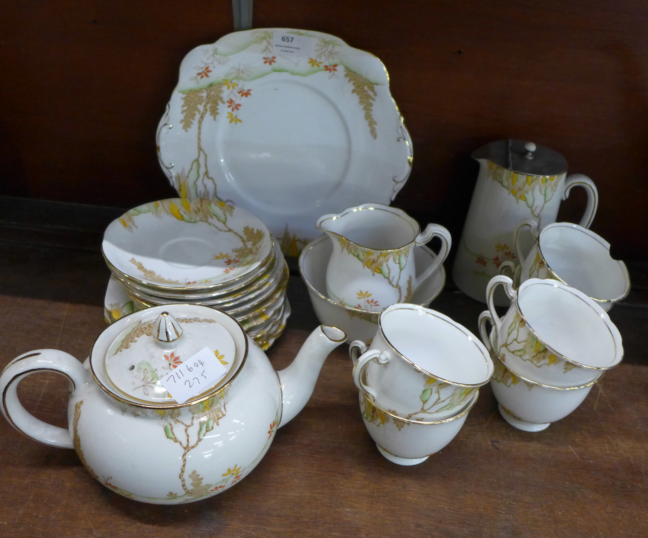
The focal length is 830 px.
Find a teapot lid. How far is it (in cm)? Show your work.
Location: (165, 352)
Edges: (91, 369), (244, 334)
Size in the image = sqrt((244 - 91)^2 + (369 - 334)^2) = 157 px
Real size: about 10.6 cm
Depth = focal length * real size / size in the image = 830 * 10.6 / 157 = 56.0 cm
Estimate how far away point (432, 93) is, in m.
0.732
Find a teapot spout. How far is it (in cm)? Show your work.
Location: (307, 369)
Edges: (279, 426), (330, 326)
Size in the image = sqrt((330 - 279)^2 + (426 - 326)^2) = 112 px
Real size: about 8.3 cm
Depth = focal length * real size / size in the image = 830 * 8.3 / 112 = 61.5 cm
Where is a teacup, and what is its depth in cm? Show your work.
Location: (420, 364)
Edges: (349, 353), (492, 374)
Size in the image = sqrt((492 - 349)^2 + (374 - 353)^2) = 145 px
Real size: about 10.5 cm
Depth = focal length * real size / size in the image = 830 * 10.5 / 145 = 60.1 cm
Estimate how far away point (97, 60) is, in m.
0.753
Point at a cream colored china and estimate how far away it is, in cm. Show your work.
Location: (283, 129)
Edges: (164, 113), (411, 146)
Size in the image = sqrt((411 - 164)^2 + (146 - 113)^2) = 249 px
Real size: about 22.1 cm
Depth = focal length * real size / size in the image = 830 * 22.1 / 249 = 73.7 cm
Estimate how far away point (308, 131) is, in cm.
74.2
